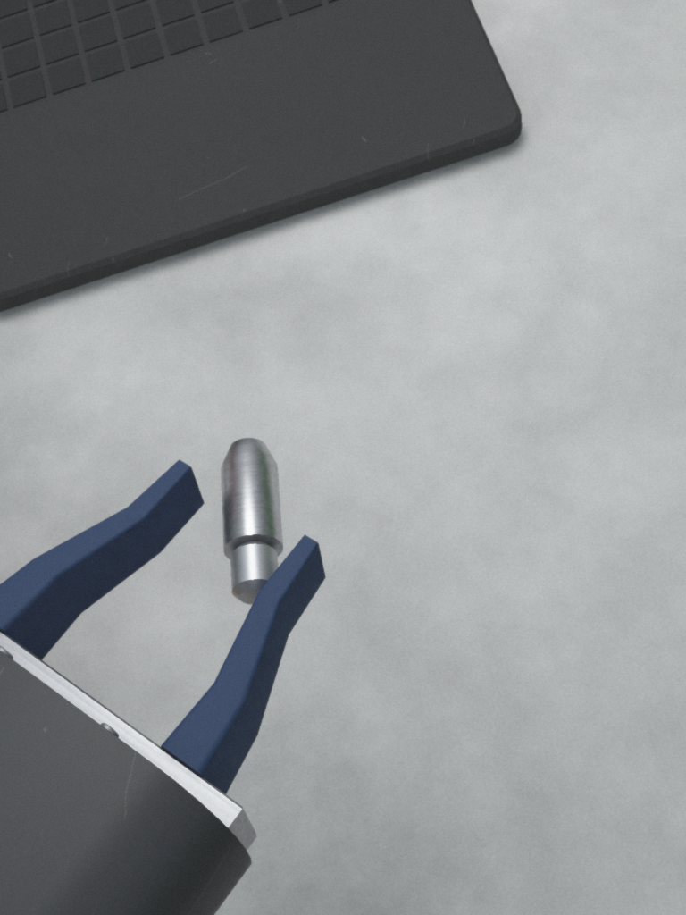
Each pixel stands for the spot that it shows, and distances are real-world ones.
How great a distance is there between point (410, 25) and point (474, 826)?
0.341 m

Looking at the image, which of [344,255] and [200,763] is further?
[344,255]

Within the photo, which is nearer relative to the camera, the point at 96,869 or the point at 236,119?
the point at 96,869

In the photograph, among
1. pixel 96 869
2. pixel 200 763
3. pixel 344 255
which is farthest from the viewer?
pixel 344 255

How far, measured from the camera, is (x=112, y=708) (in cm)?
42.6

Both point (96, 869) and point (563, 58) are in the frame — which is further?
point (563, 58)

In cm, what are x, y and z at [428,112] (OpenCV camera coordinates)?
(3.6, -14.8, 49.8)

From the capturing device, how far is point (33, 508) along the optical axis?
0.464 m

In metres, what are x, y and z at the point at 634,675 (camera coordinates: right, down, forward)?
(0.101, 0.075, 0.402)

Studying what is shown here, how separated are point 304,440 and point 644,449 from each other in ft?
0.426

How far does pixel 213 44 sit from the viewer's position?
1.745 feet

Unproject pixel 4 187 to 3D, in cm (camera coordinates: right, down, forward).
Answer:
(-15.0, -12.0, 51.7)

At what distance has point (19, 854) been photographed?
0.794ft

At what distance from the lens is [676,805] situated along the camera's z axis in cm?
38.3

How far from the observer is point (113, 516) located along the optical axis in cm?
30.5

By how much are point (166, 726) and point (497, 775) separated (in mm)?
119

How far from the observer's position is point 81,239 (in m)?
0.499

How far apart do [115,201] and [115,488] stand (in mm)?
130

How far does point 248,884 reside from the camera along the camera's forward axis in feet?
1.294

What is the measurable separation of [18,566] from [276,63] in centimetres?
24.8

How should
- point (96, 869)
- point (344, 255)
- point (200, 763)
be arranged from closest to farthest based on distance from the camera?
point (96, 869) → point (200, 763) → point (344, 255)

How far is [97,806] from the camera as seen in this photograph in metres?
0.246

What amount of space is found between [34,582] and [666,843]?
0.223 meters
